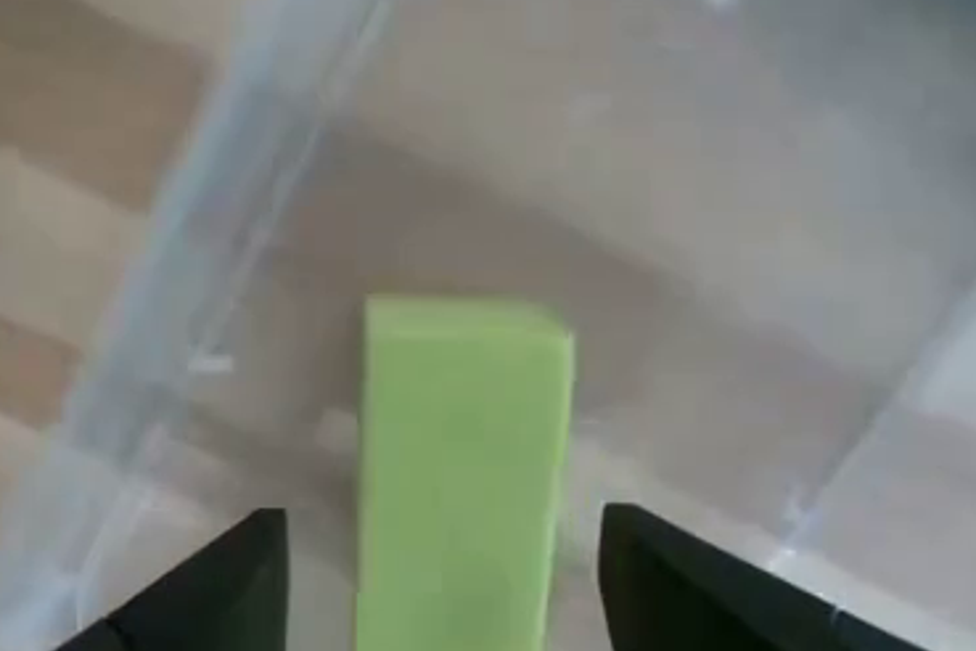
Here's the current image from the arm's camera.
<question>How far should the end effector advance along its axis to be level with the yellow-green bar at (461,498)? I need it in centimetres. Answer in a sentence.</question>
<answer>Looking down the gripper's axis, the fingertips are behind the yellow-green bar at (461,498) by 1.8 cm.</answer>
